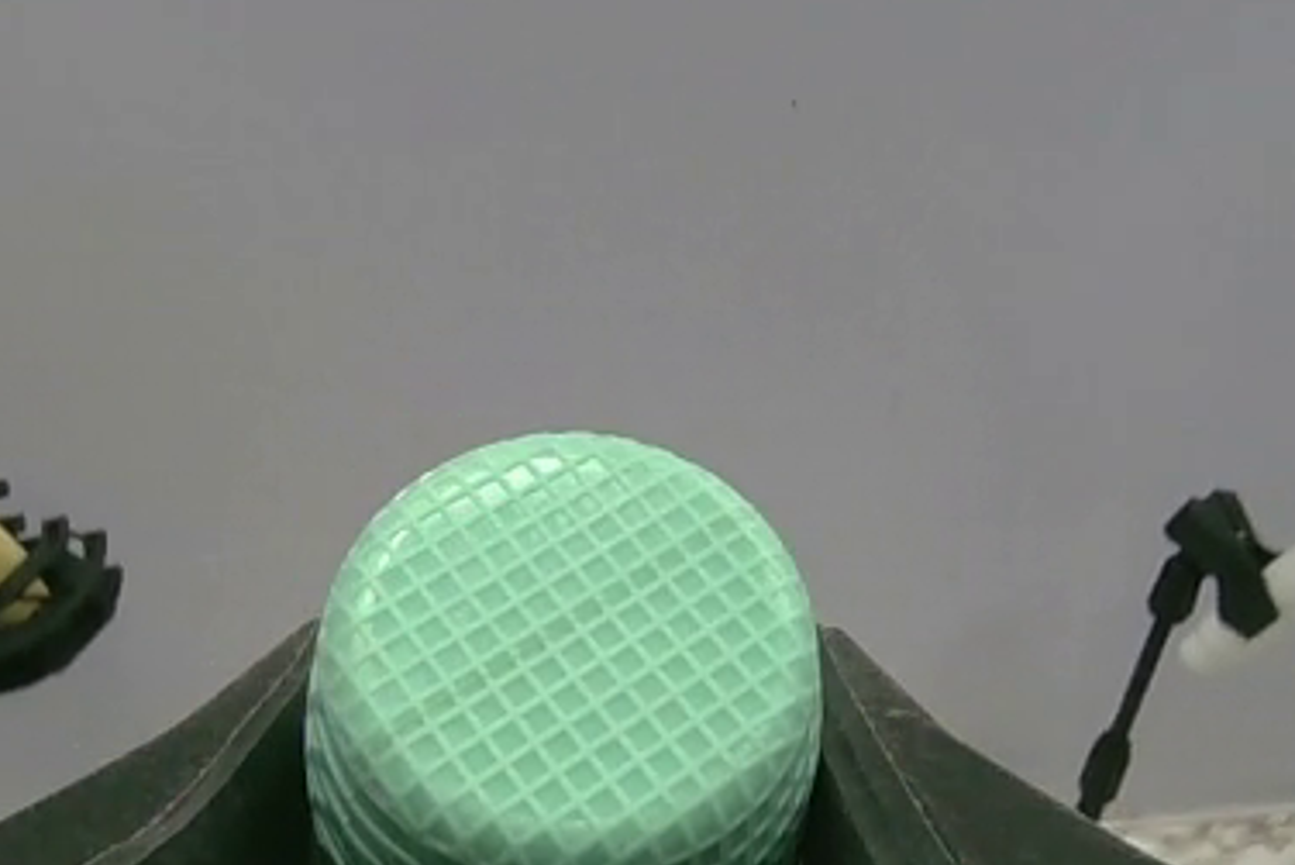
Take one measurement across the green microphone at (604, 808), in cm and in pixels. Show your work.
Physical size ≈ 4.0 cm
Endpoints: (315, 808), (804, 808)
Apparent size = 804 - 315 = 489 px
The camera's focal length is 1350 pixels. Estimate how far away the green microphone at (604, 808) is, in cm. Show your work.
Distance from the camera = focal length · physical size / apparent size = 1350 · 4.0 / 489 = 11.0 cm
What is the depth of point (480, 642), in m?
0.109
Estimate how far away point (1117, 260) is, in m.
0.742
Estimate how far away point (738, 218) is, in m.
0.677
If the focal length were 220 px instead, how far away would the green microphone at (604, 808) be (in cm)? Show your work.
Distance from the camera = focal length · physical size / apparent size = 220 · 4.0 / 489 = 1.8 cm
